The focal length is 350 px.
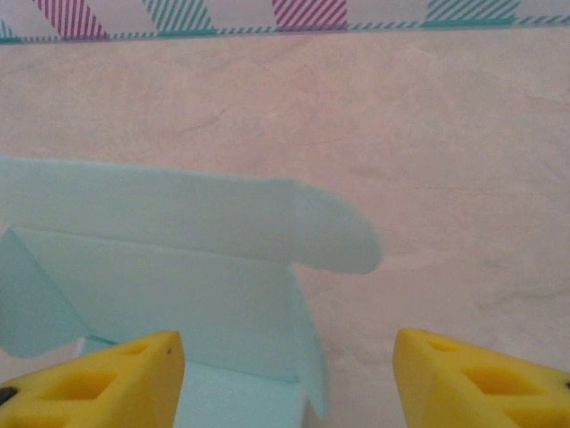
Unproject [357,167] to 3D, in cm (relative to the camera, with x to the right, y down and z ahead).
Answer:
(6.4, -4.1, 31.5)

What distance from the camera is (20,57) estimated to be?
514 mm

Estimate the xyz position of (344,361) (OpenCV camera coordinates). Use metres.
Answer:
(0.042, 0.103, 0.245)

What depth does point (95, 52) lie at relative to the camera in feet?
1.578

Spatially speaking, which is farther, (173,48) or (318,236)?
(173,48)

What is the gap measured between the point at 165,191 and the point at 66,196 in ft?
0.157

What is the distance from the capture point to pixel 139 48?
465mm

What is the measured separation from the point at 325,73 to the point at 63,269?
0.308 m

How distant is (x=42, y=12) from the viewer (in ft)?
1.649

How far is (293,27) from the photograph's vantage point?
1.438 ft

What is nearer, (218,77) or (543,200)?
(543,200)

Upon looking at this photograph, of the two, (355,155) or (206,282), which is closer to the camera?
(206,282)

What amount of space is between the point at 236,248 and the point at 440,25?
1.277 feet

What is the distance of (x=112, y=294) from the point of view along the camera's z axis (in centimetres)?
19.5

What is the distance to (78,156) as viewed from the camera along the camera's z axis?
1.286 ft

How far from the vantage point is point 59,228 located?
159 millimetres

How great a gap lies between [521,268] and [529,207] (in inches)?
2.02

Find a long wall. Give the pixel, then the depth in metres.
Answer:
[177, 268], 0.163 metres
